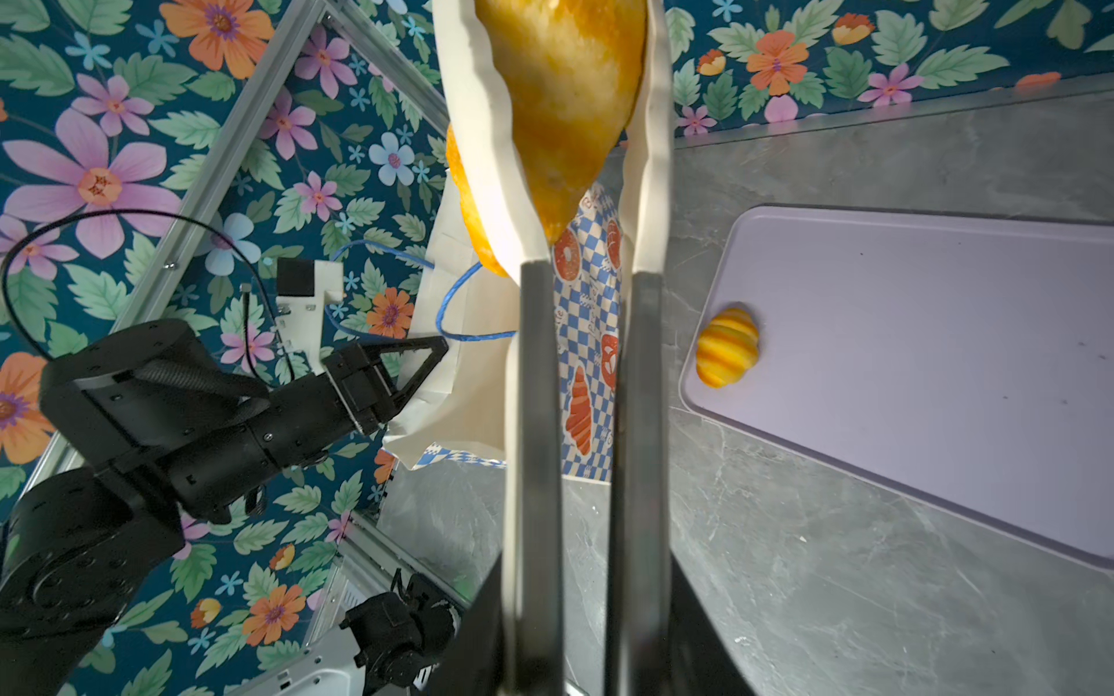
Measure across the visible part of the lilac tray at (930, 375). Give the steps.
True size ≈ 27.8 cm
Edges: (896, 490), (913, 214)
Apparent size = √((913 − 896)² + (490 − 214)²) = 277 px
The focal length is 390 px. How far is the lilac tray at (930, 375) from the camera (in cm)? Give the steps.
Distance = focal length × true size ÷ apparent size = 390 × 27.8 ÷ 277 = 39.1 cm
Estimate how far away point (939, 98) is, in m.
0.47
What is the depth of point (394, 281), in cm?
77.0
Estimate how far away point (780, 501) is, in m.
0.41
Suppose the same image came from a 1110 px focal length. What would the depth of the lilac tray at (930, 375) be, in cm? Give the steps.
Distance = focal length × true size ÷ apparent size = 1110 × 27.8 ÷ 277 = 111.4 cm
